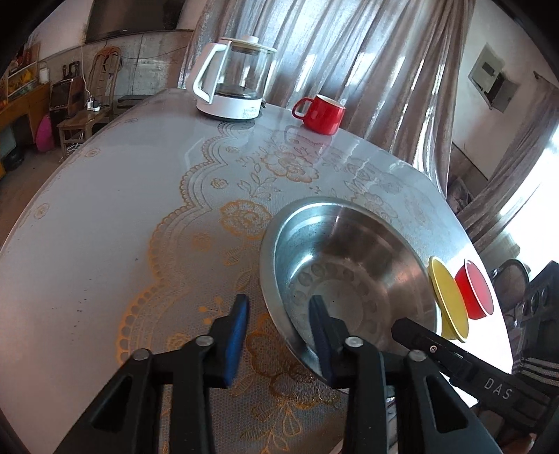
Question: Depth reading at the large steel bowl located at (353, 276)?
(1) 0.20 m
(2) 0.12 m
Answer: (1)

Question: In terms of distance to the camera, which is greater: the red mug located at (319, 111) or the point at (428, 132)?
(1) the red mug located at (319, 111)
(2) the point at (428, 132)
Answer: (2)

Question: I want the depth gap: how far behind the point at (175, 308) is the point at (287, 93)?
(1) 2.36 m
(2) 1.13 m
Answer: (2)

